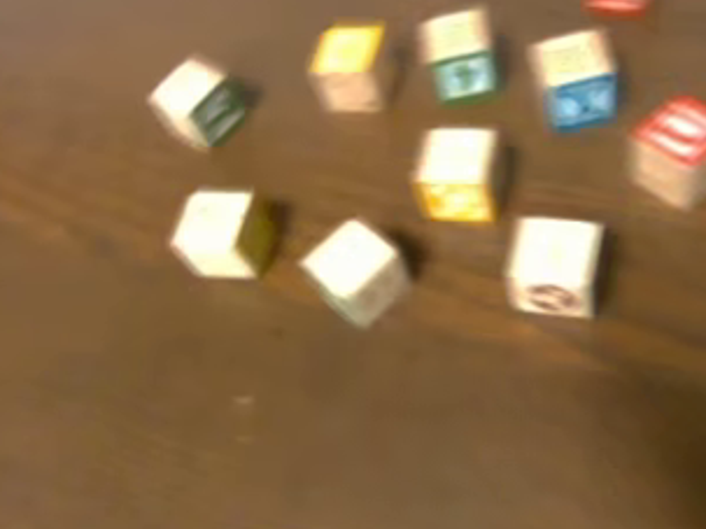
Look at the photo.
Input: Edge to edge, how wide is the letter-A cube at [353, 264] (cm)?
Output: roughly 3.8 cm
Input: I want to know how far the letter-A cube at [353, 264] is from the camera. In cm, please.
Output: I'd say 31.8 cm.
